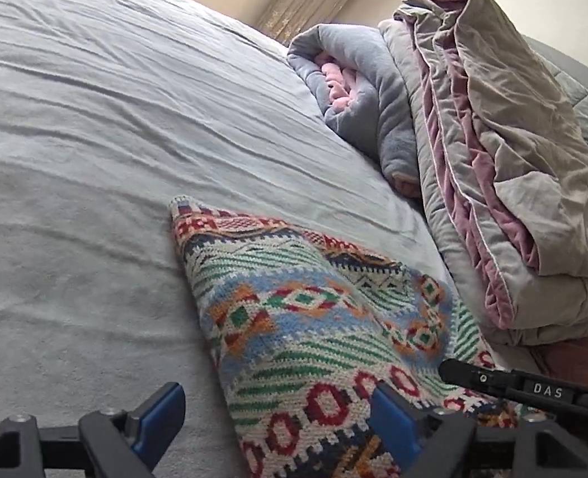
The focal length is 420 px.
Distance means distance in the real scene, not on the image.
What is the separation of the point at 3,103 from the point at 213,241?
223mm

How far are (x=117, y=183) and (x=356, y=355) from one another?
0.687 ft

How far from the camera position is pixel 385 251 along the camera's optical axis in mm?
496

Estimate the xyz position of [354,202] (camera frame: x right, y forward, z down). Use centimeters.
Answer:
(8.1, 55.5, -5.0)

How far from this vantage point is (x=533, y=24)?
122.0 cm

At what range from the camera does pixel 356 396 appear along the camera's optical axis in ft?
0.534

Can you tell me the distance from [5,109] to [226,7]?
2.064 m

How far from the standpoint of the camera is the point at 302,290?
21.3 cm

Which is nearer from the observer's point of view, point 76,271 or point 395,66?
point 76,271

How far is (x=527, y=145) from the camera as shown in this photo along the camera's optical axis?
0.575 m

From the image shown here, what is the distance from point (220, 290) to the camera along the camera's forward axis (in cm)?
21.2

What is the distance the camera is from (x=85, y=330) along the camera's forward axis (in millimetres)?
175

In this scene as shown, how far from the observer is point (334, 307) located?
0.678ft

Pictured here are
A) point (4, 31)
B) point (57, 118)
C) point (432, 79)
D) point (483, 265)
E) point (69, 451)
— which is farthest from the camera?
point (432, 79)

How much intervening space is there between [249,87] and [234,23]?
0.588 meters

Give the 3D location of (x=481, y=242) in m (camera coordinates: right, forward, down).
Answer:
(0.258, 0.532, -0.001)

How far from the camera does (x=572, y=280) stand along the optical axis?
1.635 feet

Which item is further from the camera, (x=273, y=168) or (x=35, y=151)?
(x=273, y=168)

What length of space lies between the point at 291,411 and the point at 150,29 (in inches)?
27.03

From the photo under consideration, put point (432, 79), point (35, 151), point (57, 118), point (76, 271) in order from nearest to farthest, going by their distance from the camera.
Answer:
point (76, 271), point (35, 151), point (57, 118), point (432, 79)

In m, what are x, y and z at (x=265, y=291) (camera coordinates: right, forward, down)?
(-0.014, 0.209, 0.027)

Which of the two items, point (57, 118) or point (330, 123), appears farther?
point (330, 123)

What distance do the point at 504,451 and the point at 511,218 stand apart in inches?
20.88
